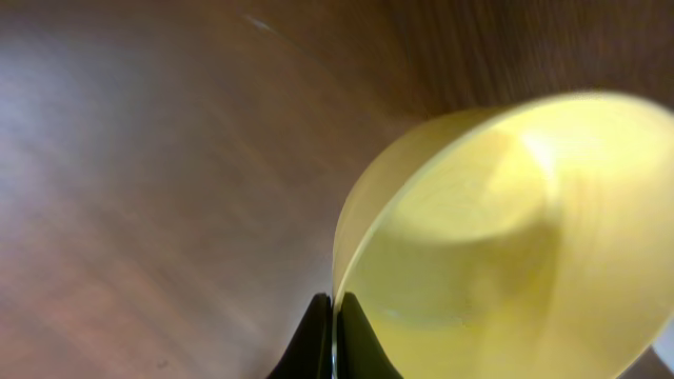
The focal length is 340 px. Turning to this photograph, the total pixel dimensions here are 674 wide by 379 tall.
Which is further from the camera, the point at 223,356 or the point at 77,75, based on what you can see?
the point at 223,356

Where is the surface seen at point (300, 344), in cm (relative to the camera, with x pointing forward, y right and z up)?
(6.5, -0.7, -2.9)

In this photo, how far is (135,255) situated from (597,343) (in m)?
0.245

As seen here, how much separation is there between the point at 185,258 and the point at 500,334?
184 mm

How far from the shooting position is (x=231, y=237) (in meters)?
0.213

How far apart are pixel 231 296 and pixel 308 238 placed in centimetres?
6.9

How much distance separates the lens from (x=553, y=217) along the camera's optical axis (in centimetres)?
14.5

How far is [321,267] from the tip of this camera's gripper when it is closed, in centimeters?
12.9

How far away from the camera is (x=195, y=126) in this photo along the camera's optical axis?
188mm

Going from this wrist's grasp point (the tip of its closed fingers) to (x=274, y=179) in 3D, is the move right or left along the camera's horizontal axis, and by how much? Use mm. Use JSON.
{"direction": "left", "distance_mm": 36}

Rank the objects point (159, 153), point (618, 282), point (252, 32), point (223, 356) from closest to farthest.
1. point (618, 282)
2. point (252, 32)
3. point (159, 153)
4. point (223, 356)

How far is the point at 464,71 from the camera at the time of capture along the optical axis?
0.180m

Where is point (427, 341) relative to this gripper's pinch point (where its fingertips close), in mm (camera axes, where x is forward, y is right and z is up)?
(50, 39, -31)

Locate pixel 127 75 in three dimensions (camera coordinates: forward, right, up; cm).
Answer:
(17.7, -11.0, 6.0)

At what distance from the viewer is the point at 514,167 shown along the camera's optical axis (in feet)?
0.454

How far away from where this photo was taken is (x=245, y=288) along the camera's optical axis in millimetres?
227

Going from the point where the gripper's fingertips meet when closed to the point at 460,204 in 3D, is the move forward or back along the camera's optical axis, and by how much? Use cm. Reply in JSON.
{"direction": "forward", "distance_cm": 4.8}

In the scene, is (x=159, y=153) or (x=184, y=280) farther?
(x=184, y=280)

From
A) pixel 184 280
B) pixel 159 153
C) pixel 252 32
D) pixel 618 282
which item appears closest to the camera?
pixel 618 282

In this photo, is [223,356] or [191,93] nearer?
[191,93]

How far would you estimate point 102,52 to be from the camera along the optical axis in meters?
0.173

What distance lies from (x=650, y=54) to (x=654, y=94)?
22mm

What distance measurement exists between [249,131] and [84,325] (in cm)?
18.8

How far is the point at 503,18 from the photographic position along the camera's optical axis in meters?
0.171

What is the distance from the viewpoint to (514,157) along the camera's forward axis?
0.448 feet

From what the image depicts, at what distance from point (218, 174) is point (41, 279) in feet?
0.475

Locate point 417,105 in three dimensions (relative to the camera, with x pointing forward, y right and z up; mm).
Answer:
(186, 43, 46)
